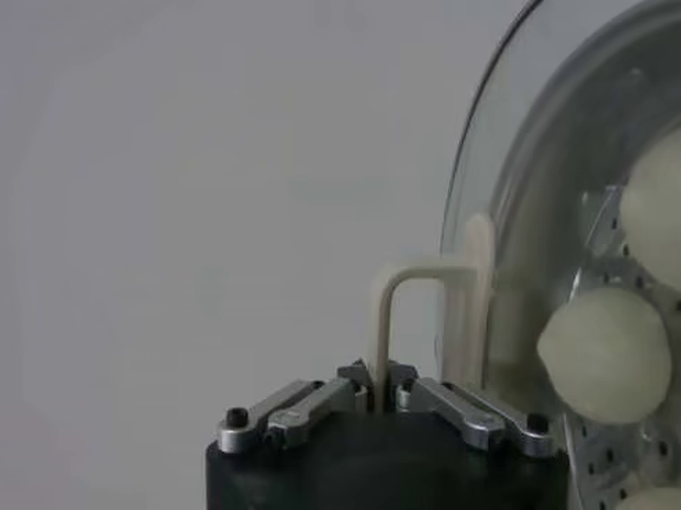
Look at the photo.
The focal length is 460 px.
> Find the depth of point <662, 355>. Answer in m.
about 0.22 metres
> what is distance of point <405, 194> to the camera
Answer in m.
about 0.53 metres
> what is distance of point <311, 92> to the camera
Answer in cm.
about 51 centimetres
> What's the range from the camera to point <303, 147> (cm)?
about 52 centimetres
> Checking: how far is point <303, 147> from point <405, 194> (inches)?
about 5 inches
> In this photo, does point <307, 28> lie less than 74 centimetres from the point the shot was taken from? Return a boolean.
true
